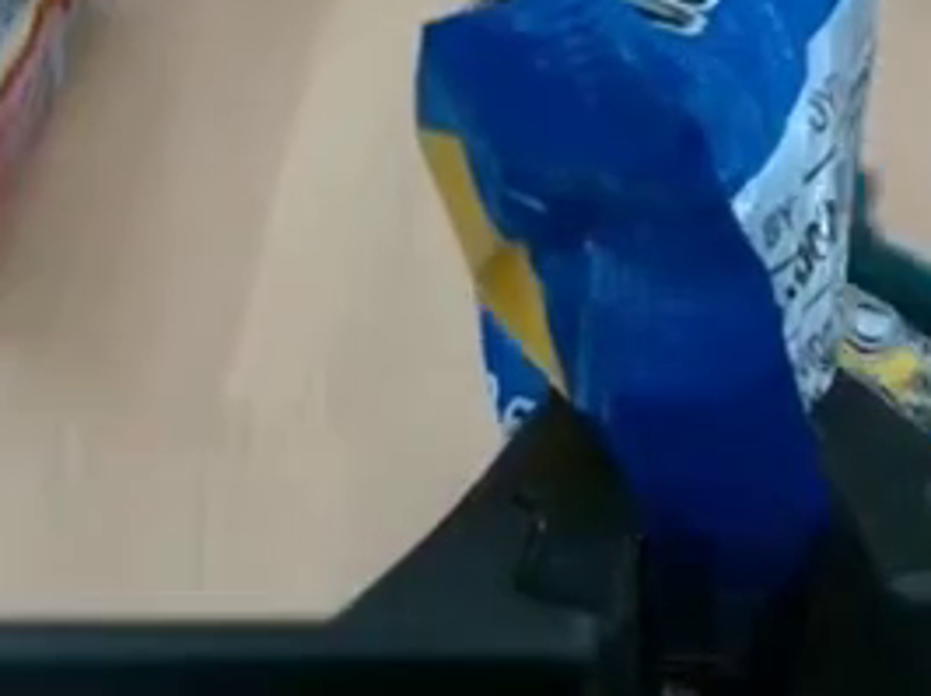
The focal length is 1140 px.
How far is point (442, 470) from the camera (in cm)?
35.8
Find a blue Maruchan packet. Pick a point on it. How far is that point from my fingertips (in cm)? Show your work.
Where the fingertips would meet: at (662, 410), depth ≈ 10.9 cm
Blue Maruchan packet: at (645, 71), depth ≈ 7.9 cm
Forward = object depth - fingertip depth = 7.9 - 10.9 = -3.0 cm
Right of the fingertips ≈ -0.4 cm
Down from the fingertips ≈ -2.9 cm
Total distance = sqrt(forward^2 + right^2 + down^2) = sqrt((-3.0)^2 + (-0.4)^2 + (-2.9)^2) = 4.2 cm
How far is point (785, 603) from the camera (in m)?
0.073
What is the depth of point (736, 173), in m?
0.078
